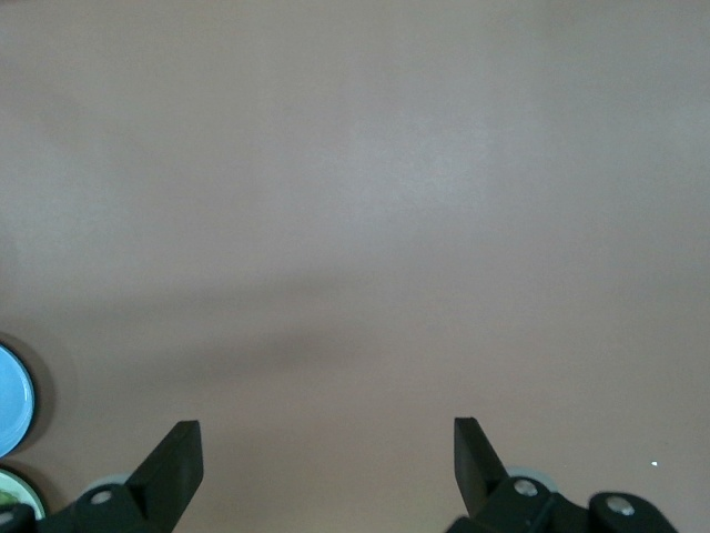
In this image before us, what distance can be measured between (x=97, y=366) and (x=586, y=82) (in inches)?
32.23

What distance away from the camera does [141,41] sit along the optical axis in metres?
0.581

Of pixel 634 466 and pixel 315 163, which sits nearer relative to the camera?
pixel 315 163

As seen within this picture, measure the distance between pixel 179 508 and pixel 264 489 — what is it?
0.599 meters

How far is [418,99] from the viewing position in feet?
1.965

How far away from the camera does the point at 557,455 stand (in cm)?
66.5

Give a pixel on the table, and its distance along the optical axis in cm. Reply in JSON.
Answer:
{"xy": [328, 444], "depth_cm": 65.3}

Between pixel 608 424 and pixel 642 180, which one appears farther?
pixel 608 424

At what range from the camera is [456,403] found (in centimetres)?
65.1

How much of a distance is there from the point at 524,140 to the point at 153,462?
61.9cm

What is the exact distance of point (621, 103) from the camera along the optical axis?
60.7 centimetres

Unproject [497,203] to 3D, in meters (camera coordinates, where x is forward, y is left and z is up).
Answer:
(0.618, -0.202, 0.093)

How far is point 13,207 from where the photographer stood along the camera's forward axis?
0.599 metres

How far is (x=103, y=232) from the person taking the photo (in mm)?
608

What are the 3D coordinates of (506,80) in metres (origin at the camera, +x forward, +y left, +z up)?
(0.599, -0.209, 0.264)

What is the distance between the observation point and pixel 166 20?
0.578 metres

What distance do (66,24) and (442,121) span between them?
52.8 cm
